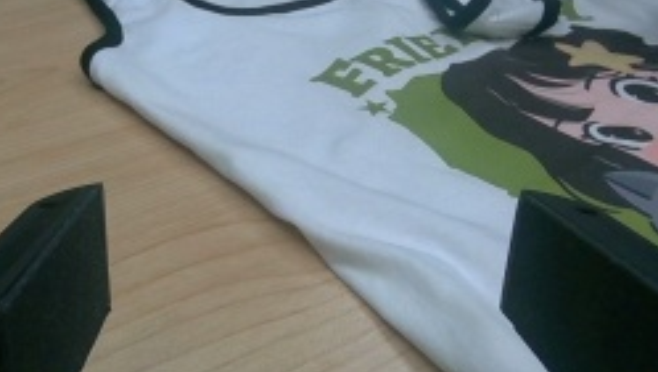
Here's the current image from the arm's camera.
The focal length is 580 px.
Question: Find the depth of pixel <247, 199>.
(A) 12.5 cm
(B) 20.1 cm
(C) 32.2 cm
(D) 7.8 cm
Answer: B

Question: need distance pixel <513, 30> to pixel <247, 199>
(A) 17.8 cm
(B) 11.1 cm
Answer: A

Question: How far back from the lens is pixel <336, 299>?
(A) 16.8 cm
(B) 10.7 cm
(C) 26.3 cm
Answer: A

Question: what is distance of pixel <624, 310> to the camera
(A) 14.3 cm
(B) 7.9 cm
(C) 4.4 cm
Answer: B

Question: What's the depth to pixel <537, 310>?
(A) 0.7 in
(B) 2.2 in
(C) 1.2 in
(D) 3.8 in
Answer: D

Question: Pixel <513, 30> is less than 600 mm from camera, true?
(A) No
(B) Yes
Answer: B

